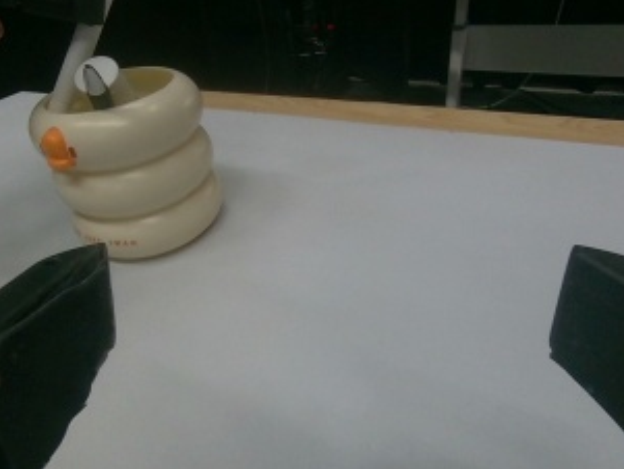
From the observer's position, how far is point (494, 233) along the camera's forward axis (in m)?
0.283

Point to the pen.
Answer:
[75, 75]

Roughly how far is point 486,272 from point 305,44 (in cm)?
176.3

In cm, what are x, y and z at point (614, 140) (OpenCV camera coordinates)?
(26.0, -8.1, 40.2)

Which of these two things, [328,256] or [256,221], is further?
[256,221]

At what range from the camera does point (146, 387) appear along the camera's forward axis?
0.211m

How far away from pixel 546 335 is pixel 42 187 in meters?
0.393

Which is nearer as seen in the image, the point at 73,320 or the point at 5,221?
the point at 73,320

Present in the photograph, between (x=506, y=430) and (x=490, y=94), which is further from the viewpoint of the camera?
(x=490, y=94)

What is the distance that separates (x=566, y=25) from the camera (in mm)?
1435

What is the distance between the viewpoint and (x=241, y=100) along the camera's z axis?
1.841 feet

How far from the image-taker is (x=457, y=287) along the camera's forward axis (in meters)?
0.249

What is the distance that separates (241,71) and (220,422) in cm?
155.9

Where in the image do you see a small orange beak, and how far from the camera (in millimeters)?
(59,148), 232 millimeters

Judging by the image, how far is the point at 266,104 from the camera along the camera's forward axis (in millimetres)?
545

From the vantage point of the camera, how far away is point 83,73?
0.222m

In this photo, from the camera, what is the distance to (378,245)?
282 millimetres

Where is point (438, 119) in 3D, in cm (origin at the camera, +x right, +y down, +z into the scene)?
(12.8, -11.8, 47.0)

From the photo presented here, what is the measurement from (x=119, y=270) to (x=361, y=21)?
180.9 cm
